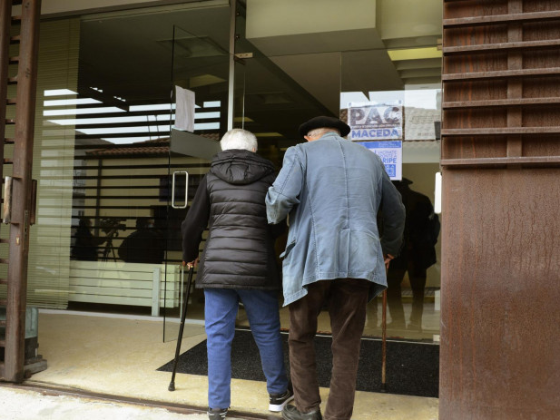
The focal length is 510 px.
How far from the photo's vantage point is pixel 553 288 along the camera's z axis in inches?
87.5

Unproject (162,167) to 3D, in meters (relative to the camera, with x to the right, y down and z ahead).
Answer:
(-1.53, -0.56, 6.75)

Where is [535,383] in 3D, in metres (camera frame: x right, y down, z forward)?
(1.13, 0.77, 2.22)

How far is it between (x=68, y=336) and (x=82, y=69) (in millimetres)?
3337

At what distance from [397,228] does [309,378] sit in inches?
36.5

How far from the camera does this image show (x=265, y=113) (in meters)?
9.08

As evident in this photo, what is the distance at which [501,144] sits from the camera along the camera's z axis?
2.32 meters

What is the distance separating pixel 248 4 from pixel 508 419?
459cm

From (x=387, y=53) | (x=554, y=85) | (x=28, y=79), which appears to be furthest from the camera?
(x=387, y=53)

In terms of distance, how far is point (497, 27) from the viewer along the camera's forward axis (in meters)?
2.35

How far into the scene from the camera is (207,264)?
2801 mm

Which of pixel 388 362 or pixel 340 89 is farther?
pixel 340 89

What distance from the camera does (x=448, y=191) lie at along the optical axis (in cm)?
238

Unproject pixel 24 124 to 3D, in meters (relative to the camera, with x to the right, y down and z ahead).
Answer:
(-1.62, -0.54, 3.34)

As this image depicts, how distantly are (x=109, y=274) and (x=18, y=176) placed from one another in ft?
9.82

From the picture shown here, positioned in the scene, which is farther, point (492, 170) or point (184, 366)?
point (184, 366)

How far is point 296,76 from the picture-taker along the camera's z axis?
6895mm

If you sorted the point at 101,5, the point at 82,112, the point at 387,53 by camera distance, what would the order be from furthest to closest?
the point at 82,112 > the point at 101,5 > the point at 387,53

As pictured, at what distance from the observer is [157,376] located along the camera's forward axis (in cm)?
353

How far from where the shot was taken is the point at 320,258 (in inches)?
96.9

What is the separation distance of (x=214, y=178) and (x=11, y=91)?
435 cm

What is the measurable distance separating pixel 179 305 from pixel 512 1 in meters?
3.85
